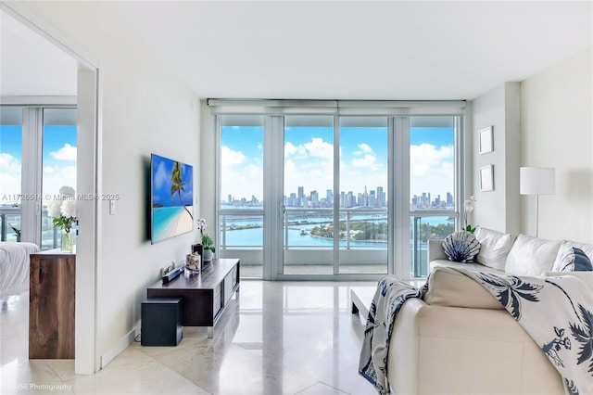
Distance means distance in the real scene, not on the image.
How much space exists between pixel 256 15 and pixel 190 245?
2937 mm

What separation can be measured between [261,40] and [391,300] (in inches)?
98.2

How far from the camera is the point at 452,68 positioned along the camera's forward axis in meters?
3.77

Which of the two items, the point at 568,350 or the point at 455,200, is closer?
the point at 568,350

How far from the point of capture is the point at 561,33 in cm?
298

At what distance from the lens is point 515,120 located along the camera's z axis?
4.31m

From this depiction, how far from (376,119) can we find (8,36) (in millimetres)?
4308

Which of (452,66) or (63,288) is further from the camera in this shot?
(452,66)

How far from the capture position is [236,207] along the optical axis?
5.19 metres

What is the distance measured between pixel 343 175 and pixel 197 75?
2.46m

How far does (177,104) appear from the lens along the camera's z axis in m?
4.01

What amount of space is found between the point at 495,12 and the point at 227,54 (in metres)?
2.34

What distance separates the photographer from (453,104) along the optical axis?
198 inches

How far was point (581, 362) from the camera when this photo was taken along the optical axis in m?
1.42

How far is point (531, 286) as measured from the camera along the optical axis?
147cm

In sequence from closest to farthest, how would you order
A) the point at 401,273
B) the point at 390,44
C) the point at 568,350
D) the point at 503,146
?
1. the point at 568,350
2. the point at 390,44
3. the point at 503,146
4. the point at 401,273

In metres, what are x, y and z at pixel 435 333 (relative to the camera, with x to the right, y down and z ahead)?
(0.59, 0.58, 1.47)

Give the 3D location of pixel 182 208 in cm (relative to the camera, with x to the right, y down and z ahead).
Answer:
(-130, 12, 393)

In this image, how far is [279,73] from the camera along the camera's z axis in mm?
3951

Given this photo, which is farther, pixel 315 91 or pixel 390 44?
pixel 315 91

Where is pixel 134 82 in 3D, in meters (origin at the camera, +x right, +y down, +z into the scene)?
(-1.36, -0.97, 2.91)

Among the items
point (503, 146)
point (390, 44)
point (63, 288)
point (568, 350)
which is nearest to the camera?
point (568, 350)

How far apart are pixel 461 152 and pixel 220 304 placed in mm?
4103
